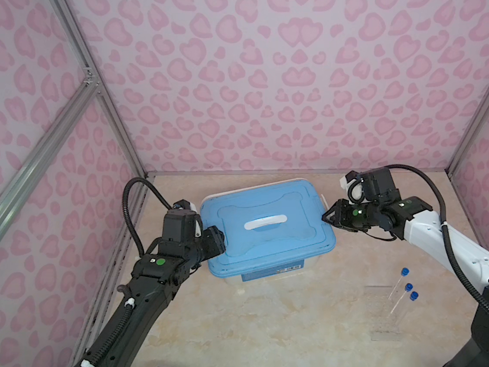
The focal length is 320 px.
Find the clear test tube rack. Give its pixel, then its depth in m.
(392, 329), 0.858 m
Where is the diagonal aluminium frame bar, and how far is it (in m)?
(45, 148), 0.737 m
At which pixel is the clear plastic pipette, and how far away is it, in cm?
(265, 296), 92.3 cm
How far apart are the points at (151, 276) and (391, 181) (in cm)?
49.9
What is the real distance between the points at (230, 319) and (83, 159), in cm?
62.1
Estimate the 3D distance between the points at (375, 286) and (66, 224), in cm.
86.9
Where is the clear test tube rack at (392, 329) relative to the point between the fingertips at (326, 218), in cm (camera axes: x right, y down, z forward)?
17.4, 29.1, -0.8
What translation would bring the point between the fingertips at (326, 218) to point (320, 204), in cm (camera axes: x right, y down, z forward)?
-1.0, -3.6, 5.3
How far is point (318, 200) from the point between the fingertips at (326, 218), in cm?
7.6
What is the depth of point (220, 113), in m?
1.073
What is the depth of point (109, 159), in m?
1.057
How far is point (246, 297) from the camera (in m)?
0.921
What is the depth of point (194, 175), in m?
1.235
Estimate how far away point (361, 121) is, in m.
1.102
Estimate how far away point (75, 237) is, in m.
0.895
